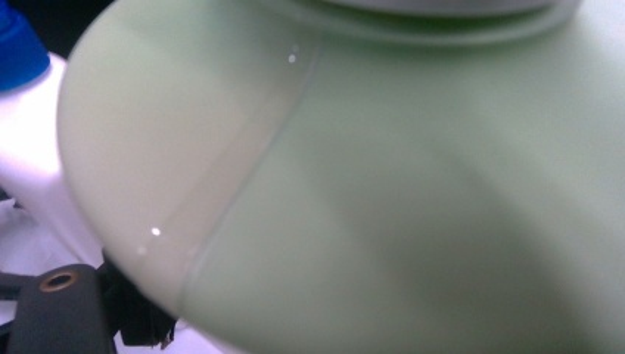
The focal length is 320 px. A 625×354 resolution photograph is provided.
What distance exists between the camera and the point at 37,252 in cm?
29.5

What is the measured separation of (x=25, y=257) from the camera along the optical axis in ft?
0.958

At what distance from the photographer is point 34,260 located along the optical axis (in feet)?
0.952

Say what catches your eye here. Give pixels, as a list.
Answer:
- green bottle (369, 183)
